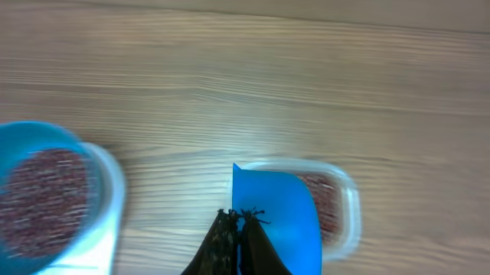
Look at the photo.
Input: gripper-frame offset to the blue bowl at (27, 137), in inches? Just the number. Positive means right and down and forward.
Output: -10.5, 2.2, 7.9
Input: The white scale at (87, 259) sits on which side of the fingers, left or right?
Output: left
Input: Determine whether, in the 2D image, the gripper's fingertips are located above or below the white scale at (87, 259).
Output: Above
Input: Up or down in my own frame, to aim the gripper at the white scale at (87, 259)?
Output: down
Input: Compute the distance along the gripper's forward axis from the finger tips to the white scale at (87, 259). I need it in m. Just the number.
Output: 0.152
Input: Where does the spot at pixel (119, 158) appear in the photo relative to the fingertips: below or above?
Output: Above
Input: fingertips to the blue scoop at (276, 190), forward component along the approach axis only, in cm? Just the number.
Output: 4.8
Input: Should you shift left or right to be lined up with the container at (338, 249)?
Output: right
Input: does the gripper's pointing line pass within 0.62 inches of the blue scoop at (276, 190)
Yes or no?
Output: No
